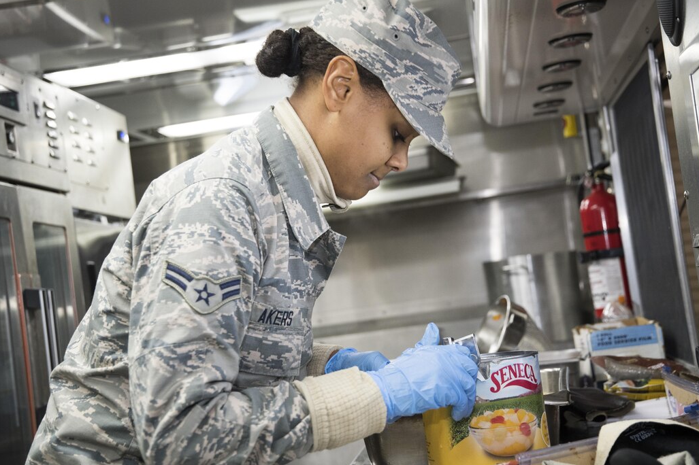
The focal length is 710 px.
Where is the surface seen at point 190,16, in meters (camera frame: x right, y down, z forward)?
(-0.62, -0.84, 2.74)

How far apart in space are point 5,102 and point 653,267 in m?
2.36

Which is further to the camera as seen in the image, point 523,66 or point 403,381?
point 523,66

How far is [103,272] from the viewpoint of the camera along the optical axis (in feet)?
3.66

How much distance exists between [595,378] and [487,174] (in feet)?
6.59

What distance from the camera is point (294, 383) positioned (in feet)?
3.39

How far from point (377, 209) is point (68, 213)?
76.3 inches

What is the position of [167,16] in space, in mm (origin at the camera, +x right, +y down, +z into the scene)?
(-703, -833, 2716)

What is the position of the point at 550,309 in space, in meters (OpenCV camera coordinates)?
(1.00, 0.38, 3.49)

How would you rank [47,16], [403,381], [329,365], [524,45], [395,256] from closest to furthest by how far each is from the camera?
[403,381]
[329,365]
[524,45]
[47,16]
[395,256]

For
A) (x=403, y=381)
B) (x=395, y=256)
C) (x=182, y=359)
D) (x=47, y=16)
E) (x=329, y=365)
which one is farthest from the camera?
(x=395, y=256)

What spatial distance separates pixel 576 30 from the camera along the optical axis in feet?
6.48

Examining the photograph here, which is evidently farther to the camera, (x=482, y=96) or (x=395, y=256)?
(x=395, y=256)

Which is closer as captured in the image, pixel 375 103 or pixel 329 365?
pixel 375 103

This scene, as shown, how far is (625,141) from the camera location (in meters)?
2.70

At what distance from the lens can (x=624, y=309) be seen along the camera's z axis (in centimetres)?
268

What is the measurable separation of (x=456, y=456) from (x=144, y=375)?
19.0 inches

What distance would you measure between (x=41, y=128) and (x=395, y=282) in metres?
2.25

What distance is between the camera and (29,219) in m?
2.52

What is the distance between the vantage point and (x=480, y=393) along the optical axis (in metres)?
1.06

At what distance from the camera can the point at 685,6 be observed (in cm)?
117

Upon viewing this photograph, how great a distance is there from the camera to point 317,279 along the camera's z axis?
1.29 meters

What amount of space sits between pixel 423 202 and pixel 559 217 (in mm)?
796
